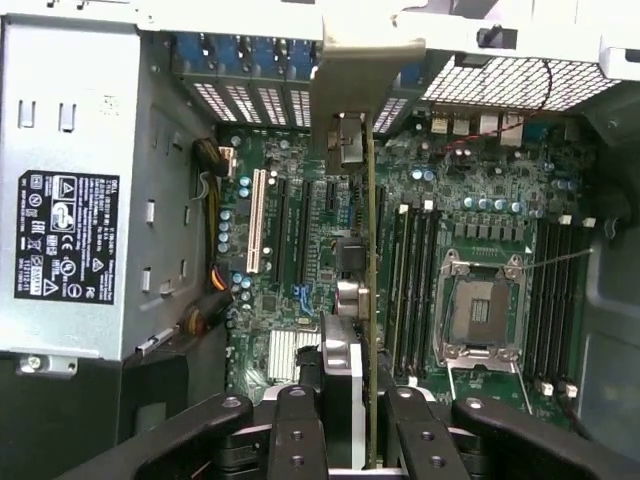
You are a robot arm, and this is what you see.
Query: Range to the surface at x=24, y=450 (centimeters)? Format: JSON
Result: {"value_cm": 19.7}
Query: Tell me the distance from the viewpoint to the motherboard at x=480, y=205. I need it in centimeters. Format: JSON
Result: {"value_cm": 33.2}
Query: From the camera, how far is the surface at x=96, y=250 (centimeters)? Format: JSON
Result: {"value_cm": 19.5}
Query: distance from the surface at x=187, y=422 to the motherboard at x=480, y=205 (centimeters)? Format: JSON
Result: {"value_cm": 30.2}
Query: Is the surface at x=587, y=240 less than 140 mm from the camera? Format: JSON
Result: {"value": false}
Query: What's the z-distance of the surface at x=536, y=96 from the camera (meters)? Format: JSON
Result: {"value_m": 0.275}
